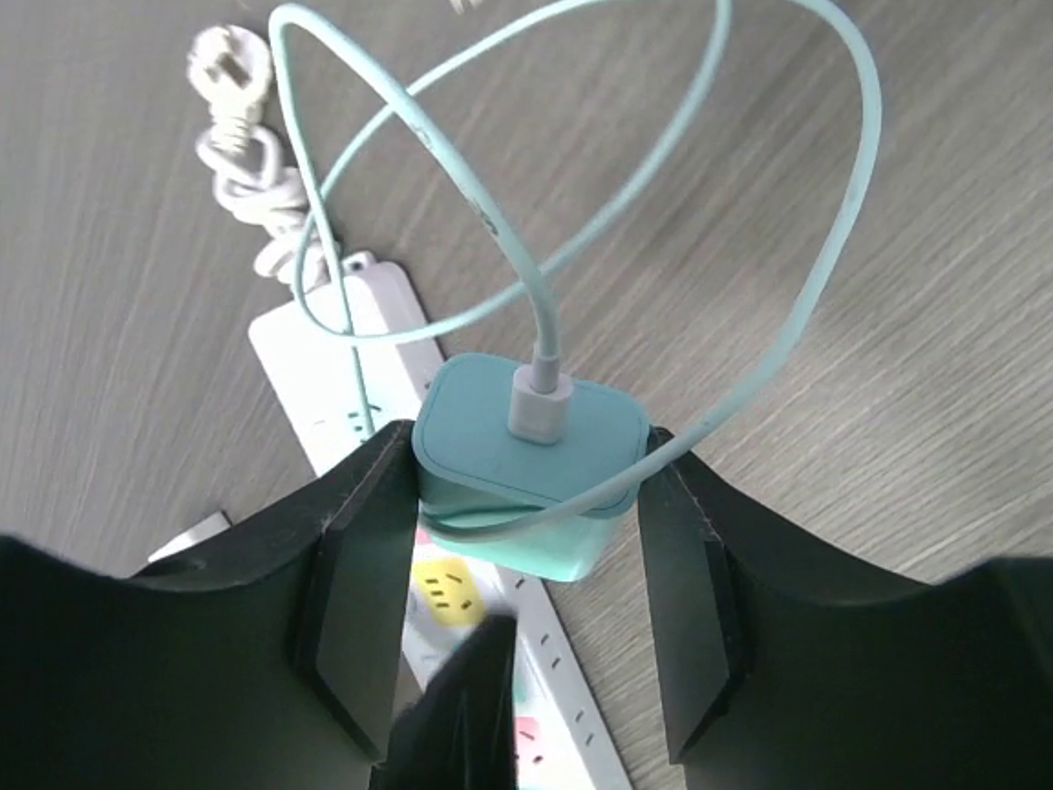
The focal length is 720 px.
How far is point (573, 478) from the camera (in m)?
0.127
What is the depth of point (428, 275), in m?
0.304
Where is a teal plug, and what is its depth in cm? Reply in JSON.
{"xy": [481, 478], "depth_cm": 12.5}
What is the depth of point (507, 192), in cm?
27.3
